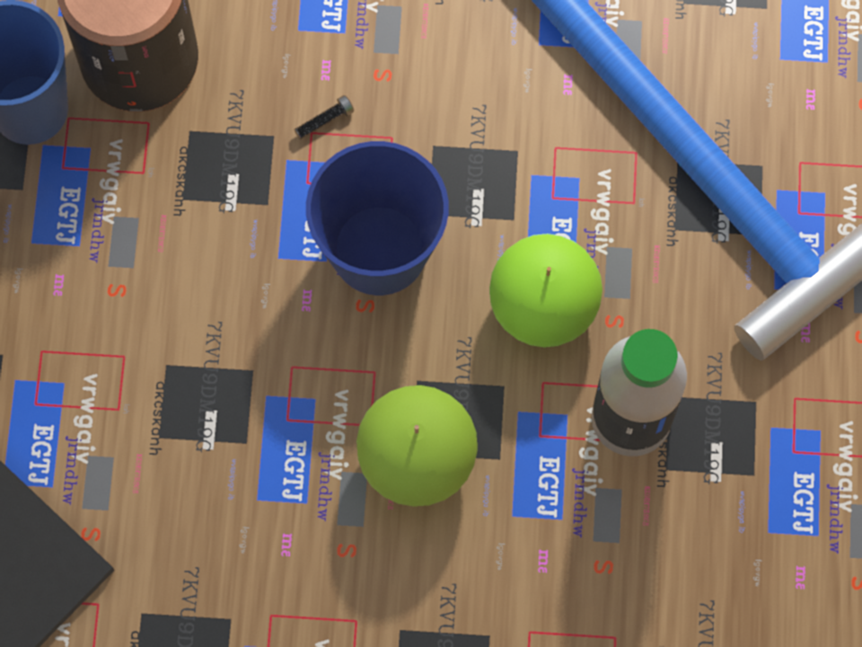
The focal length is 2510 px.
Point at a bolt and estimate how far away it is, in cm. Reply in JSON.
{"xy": [325, 117], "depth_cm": 154.0}
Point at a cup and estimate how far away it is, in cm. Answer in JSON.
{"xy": [377, 215], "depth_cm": 152.7}
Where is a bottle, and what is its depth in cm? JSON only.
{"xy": [638, 393], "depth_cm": 138.5}
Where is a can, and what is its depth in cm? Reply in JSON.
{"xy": [133, 49], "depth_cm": 145.7}
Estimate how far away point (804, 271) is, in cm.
149.5
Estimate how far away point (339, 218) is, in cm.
151.4
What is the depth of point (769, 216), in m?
1.505
